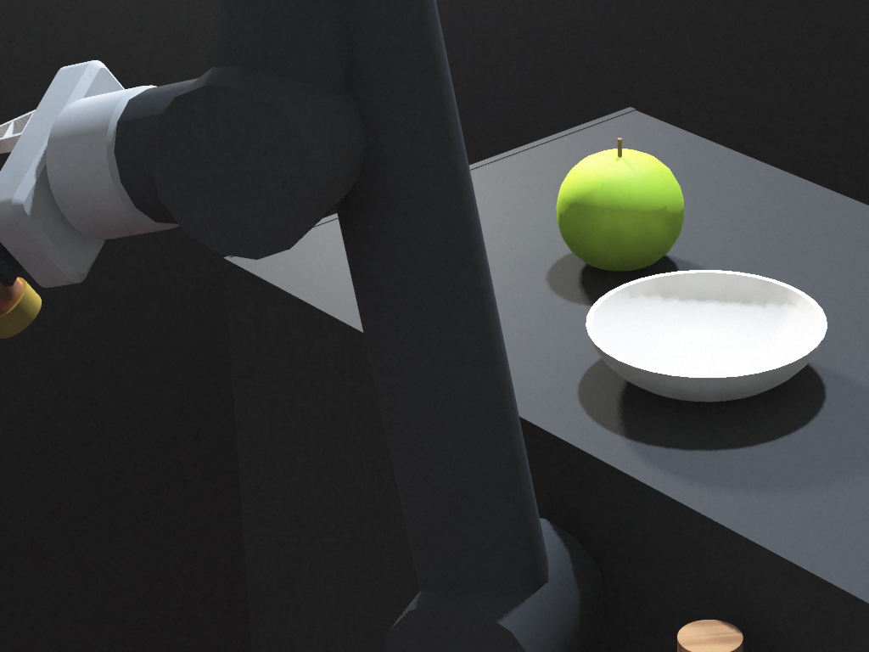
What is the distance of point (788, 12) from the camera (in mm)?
2215

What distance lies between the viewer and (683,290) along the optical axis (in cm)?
156.4

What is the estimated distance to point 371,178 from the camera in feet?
4.376

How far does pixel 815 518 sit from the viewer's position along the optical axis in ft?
4.576

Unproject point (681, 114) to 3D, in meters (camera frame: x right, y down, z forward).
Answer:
(0.179, -0.153, 2.176)

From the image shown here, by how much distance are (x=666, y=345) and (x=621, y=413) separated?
71mm

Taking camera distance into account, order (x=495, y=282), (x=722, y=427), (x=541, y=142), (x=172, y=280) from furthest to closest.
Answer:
1. (x=172, y=280)
2. (x=541, y=142)
3. (x=495, y=282)
4. (x=722, y=427)

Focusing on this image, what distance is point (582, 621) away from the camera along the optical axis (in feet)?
4.755

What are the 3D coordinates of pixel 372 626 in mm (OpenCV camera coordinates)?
(-34, 167, 1668)

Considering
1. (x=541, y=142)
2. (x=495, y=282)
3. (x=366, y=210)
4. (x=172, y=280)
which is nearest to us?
(x=366, y=210)

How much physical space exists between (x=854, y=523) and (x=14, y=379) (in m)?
0.657

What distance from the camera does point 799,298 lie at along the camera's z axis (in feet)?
5.042

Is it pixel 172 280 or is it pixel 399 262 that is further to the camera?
pixel 172 280

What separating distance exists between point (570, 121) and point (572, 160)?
1.095 feet

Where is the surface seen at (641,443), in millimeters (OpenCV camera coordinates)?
(101, 57, 1464)

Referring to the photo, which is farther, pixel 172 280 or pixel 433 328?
pixel 172 280

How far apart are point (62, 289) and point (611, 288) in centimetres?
40.6

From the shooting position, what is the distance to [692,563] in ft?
4.658

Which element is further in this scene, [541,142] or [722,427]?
[541,142]

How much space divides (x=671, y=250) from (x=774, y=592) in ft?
1.070

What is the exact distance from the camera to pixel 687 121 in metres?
2.183

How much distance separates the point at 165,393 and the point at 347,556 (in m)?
0.316

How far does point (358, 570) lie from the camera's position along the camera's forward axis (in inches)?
65.41
